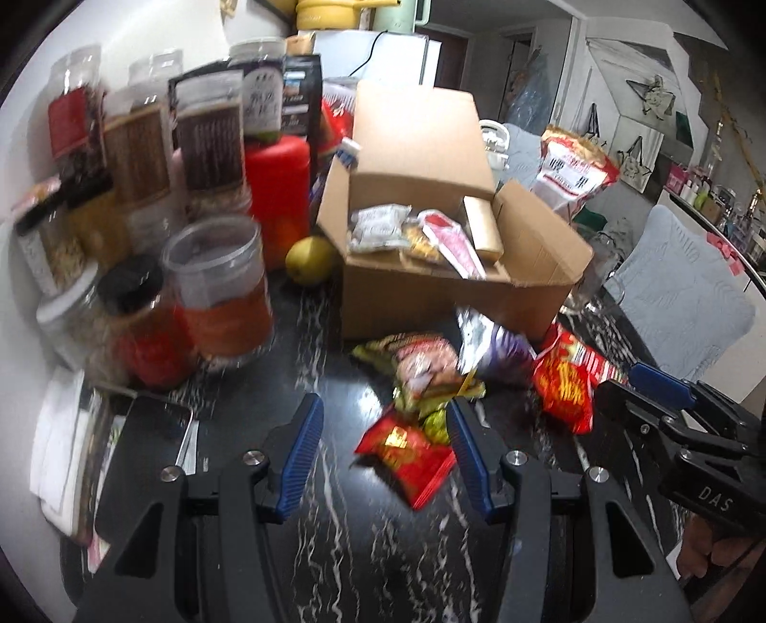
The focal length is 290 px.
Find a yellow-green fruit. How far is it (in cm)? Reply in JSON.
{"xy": [309, 262], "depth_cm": 29.5}
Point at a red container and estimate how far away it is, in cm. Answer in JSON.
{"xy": [275, 169], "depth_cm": 25.2}
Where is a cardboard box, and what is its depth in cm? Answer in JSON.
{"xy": [389, 293], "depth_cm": 24.1}
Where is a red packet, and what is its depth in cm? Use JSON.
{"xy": [421, 464], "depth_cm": 18.1}
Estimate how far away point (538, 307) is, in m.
0.268
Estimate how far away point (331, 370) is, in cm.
25.5
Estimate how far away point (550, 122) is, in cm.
139.4
